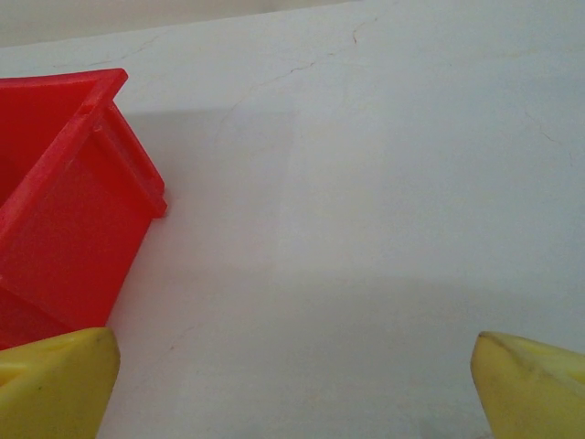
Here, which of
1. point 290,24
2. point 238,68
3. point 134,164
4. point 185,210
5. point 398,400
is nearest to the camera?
point 398,400

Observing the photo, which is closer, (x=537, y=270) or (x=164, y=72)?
(x=537, y=270)

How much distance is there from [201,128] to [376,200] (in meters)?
0.14

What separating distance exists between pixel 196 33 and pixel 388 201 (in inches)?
11.54

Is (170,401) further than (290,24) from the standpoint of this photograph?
No

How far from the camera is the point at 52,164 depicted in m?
0.14

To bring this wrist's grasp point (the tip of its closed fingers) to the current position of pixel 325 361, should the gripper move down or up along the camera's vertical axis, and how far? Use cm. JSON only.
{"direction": "down", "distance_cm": 2.7}

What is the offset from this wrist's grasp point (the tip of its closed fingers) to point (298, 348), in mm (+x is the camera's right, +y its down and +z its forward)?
(2, 23, 64)

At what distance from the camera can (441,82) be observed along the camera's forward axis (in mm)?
257

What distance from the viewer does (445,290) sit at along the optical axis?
0.16m

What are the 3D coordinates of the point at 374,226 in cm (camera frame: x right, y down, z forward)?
(4.4, 0.4, 19.1)

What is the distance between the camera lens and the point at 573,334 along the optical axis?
0.14 m

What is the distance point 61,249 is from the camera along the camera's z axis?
0.476 ft

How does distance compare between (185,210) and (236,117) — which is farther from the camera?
(236,117)

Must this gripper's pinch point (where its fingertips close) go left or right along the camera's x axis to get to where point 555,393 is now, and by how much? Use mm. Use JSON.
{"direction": "right", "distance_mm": 48}

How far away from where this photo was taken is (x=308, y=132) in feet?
0.81

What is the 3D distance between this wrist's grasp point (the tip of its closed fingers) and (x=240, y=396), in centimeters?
7.2

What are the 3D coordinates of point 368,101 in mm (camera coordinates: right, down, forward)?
(56, -85, 257)

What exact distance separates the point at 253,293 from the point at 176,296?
40 millimetres

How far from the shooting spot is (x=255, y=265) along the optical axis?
18.7 cm

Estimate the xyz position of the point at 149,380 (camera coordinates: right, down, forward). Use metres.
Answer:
(-0.063, 0.072, 0.159)

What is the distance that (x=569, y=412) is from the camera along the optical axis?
6.4cm

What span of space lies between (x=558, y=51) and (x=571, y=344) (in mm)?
224

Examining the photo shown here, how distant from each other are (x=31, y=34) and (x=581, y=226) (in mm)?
592

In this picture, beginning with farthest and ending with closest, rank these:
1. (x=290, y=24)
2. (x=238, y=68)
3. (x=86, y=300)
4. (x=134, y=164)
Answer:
(x=290, y=24), (x=238, y=68), (x=134, y=164), (x=86, y=300)

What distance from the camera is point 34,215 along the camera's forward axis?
129mm
